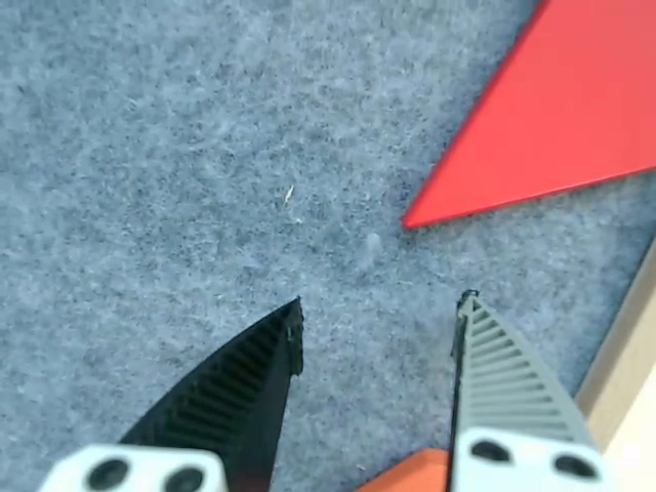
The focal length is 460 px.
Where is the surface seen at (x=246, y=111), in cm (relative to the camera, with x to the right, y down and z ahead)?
(-2.1, -3.6, 12.3)

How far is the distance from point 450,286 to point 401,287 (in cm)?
1.4

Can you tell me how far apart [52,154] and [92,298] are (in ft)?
0.140

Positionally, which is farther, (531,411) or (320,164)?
(320,164)

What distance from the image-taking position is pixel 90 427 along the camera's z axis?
0.151 m

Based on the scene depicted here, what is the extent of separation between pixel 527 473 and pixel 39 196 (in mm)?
137

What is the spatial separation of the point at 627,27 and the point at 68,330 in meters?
0.169

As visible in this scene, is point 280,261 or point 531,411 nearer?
point 531,411

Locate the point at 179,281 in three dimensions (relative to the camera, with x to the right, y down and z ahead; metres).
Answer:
(-0.043, 0.010, 0.135)

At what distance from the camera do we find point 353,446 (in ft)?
0.476

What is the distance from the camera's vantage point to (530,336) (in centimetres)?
13.2

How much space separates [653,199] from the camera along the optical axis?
0.121 m

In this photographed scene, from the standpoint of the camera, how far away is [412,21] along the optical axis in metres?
0.115

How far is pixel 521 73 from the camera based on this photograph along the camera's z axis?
10.8cm

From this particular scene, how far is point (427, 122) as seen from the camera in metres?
0.120

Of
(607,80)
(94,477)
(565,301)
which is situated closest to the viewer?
(94,477)

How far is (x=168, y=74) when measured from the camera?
0.401ft

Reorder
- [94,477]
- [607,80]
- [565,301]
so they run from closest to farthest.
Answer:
1. [94,477]
2. [607,80]
3. [565,301]

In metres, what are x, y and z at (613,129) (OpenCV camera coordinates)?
(0.067, -0.028, 0.109)

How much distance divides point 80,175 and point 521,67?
0.118 m

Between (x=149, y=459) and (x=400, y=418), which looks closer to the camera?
(x=149, y=459)

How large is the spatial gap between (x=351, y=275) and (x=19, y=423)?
120 mm

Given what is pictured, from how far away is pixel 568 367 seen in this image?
0.436 ft
